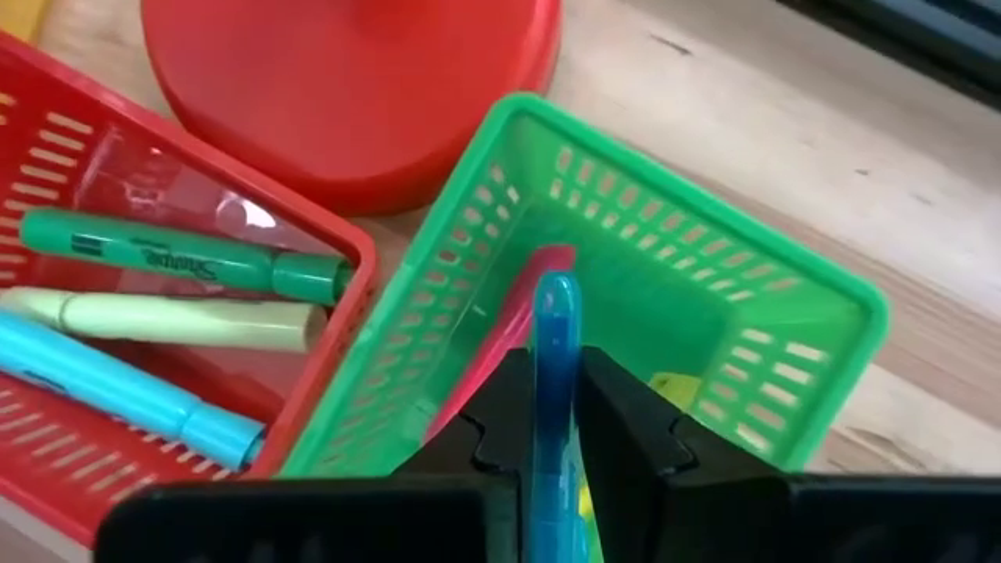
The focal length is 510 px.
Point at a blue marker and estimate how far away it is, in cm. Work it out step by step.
Location: (53, 362)
Opposite edges: (115, 414), (135, 368)
Span in the image = √((135 - 115)² + (414 - 368)²) = 50 px
Actual span ≈ 1.6 cm
Distance = focal length · actual span / span in the image = 510 · 1.6 / 50 = 16.3 cm
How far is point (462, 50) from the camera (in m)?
0.164
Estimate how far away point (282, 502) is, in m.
0.035
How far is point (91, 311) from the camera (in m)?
0.178
